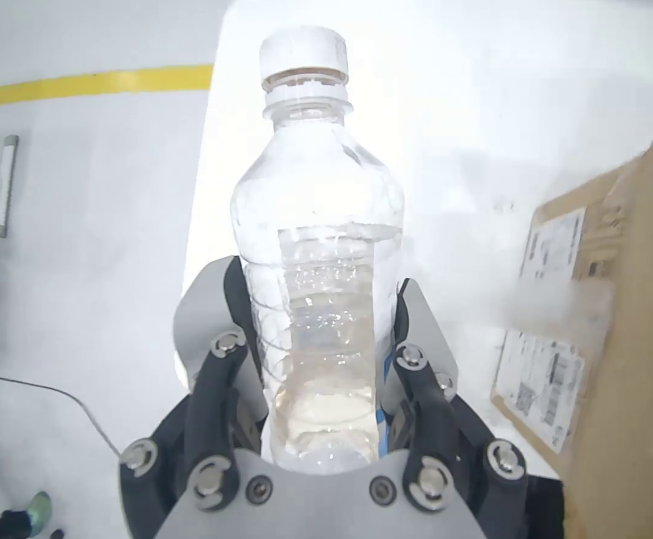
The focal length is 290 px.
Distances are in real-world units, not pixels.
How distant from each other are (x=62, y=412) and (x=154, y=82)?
145.7cm

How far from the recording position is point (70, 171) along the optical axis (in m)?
1.201

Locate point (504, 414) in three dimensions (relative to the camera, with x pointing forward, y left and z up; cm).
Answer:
(29.7, -19.2, -15.5)

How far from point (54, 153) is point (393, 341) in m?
1.740

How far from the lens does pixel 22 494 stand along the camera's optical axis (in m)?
1.200

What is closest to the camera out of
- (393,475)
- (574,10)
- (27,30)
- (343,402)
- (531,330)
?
(393,475)

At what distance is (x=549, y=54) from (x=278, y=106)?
1.395 feet

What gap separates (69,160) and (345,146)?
1628 millimetres

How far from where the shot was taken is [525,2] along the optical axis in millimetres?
345

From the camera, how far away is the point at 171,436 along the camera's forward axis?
0.071m

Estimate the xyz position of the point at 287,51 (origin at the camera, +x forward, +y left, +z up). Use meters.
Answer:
(0.095, 0.013, 0.071)

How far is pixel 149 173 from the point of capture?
3.718 ft

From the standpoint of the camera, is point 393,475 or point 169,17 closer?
point 393,475

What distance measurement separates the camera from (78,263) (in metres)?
1.175

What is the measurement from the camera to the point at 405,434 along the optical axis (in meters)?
0.076

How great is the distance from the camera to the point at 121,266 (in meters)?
1.139

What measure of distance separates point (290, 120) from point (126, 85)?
59.81 inches

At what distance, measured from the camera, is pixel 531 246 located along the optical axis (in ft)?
1.071

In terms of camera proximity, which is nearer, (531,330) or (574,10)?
(531,330)

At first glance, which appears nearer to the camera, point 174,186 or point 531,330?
point 531,330

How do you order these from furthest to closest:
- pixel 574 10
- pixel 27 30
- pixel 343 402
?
pixel 27 30
pixel 574 10
pixel 343 402

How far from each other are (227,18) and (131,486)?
55.7 cm

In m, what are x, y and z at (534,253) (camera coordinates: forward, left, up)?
(0.317, -0.230, 0.018)
